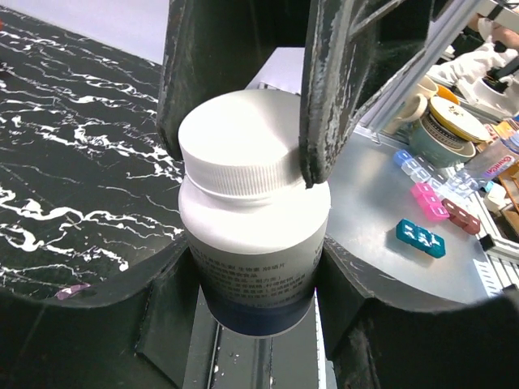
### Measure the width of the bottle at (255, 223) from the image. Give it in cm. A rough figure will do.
around 5 cm

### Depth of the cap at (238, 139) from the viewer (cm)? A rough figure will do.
around 9 cm

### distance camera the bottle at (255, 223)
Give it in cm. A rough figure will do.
around 9 cm

